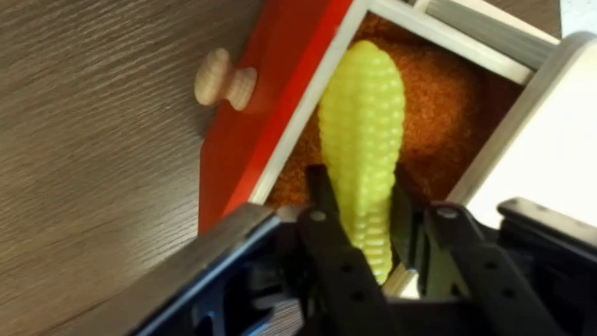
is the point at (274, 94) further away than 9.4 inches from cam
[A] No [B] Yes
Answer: [A] No
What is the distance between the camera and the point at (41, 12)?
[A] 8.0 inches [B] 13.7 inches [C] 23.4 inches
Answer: [A] 8.0 inches
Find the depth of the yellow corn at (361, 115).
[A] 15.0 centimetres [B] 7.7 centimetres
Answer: [A] 15.0 centimetres
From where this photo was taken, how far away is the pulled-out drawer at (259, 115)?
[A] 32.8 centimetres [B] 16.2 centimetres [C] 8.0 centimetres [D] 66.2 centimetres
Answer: [B] 16.2 centimetres
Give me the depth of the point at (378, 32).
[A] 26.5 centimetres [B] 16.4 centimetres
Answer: [B] 16.4 centimetres
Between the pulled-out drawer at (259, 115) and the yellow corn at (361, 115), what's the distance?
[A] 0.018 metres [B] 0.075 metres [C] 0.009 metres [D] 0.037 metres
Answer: [D] 0.037 metres
